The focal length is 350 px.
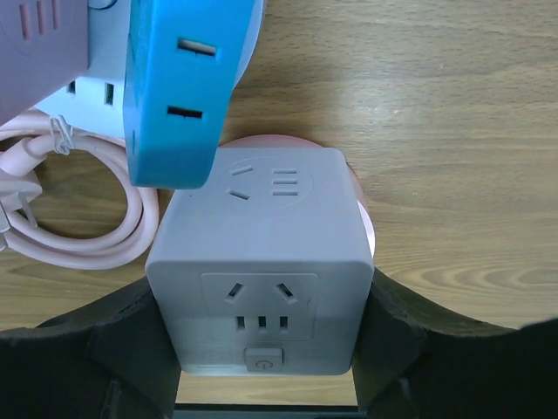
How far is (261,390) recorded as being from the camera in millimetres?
325

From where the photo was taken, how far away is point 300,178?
10.8cm

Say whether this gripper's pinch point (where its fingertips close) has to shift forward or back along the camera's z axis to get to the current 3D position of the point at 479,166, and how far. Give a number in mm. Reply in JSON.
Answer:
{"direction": "forward", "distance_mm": 22}

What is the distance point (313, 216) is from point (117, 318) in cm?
5.6

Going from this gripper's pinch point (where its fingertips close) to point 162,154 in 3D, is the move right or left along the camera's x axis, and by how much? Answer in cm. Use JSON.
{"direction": "left", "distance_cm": 2.2}

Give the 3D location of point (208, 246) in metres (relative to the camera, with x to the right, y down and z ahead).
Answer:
(-0.019, 0.009, 0.092)

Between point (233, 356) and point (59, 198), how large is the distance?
141mm

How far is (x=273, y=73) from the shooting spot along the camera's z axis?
0.145m

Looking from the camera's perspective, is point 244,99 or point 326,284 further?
point 244,99

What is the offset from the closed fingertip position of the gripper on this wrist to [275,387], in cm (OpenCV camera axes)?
(0.0, 14.4, 17.1)

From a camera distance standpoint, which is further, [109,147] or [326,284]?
[109,147]

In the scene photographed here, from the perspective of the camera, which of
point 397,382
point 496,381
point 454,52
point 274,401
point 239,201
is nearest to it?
point 496,381

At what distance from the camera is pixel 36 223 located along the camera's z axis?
193 millimetres

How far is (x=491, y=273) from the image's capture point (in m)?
0.220

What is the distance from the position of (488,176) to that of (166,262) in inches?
6.47

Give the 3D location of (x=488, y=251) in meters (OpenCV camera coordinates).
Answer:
(0.127, 0.024, 0.208)

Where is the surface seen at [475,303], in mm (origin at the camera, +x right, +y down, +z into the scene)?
(137, 64, 239)

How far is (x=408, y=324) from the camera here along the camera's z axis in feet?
0.229

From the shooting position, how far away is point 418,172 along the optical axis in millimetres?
174

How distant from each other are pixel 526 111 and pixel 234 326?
0.156 m

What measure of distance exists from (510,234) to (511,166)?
49 millimetres

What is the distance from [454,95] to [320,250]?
107mm

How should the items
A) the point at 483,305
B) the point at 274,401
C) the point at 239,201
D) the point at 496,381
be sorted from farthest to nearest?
the point at 274,401
the point at 483,305
the point at 239,201
the point at 496,381

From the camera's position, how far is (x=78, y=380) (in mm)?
61

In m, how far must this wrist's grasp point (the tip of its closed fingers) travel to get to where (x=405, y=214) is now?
0.088

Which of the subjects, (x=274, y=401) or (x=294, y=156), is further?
(x=274, y=401)

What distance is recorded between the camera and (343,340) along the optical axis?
0.107 metres
